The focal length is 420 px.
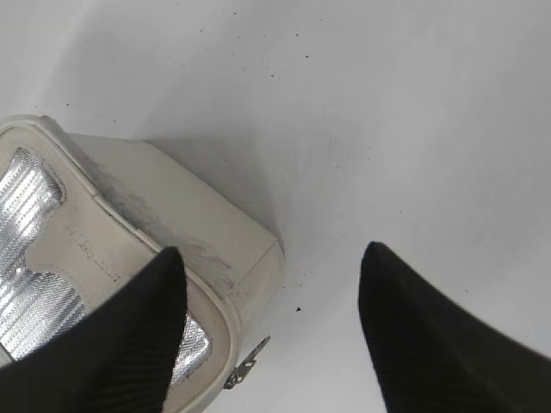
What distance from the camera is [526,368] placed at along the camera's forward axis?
0.06 meters

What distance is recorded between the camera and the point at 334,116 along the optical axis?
322 millimetres

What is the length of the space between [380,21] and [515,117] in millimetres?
118

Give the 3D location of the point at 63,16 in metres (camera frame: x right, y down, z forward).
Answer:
(-0.183, -0.149, 0.364)

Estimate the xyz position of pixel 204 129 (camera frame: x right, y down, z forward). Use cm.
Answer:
(-6.0, -5.0, 34.5)

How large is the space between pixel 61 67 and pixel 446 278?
0.36 metres

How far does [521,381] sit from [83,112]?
378 millimetres

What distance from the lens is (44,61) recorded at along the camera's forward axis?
1.216 feet

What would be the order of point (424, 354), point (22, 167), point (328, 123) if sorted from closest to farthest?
point (424, 354), point (22, 167), point (328, 123)

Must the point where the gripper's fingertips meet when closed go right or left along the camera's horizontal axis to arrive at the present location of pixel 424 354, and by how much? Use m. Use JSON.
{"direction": "right", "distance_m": 0.027}

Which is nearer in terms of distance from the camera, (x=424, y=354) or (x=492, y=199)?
(x=424, y=354)

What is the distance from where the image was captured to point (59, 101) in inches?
14.56

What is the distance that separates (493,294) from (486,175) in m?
0.09

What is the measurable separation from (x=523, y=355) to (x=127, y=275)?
0.18m

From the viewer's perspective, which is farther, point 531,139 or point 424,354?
point 531,139

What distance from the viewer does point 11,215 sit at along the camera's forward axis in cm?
22.6

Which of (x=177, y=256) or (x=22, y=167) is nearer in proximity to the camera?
(x=177, y=256)

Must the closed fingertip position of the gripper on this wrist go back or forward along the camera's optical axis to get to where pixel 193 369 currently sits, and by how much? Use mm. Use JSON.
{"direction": "forward", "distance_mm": 81}

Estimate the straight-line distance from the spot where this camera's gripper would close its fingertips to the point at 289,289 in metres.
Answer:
0.22

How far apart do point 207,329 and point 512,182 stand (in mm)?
234

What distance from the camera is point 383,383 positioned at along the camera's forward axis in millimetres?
103

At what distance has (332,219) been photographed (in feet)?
1.07

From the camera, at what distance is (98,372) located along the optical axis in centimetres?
6.5

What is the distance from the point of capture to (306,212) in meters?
0.33

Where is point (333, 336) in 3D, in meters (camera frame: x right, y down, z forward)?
(0.044, 0.114, 0.331)

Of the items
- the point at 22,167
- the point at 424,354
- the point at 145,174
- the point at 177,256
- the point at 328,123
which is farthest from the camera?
the point at 328,123

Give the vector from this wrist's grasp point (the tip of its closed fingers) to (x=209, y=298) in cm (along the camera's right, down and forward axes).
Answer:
(-3.1, 2.5, 7.7)
